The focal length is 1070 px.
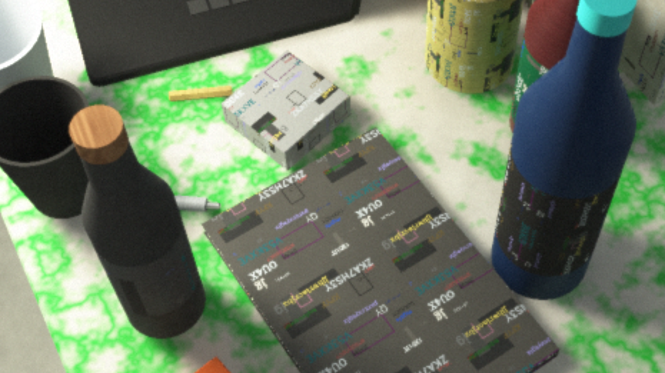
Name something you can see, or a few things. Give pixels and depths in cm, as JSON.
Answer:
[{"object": "jar", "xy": [475, 2], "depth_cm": 80.8}]

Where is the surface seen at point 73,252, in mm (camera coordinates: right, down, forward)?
(-199, 51, 846)

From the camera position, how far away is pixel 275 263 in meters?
0.818

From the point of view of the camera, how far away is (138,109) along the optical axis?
3.006 ft

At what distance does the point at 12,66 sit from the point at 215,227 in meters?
0.190

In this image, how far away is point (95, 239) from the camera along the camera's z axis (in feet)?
2.264

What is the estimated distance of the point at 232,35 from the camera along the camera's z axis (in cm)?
94.0

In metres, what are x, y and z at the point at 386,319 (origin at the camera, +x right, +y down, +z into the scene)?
(0.040, 0.098, 0.790)

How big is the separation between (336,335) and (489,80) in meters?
0.260

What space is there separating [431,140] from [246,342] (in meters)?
0.229

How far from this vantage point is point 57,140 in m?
0.869

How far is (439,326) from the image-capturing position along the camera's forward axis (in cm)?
78.5

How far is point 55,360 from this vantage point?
157.0 cm

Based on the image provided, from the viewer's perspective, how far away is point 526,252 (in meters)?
0.754
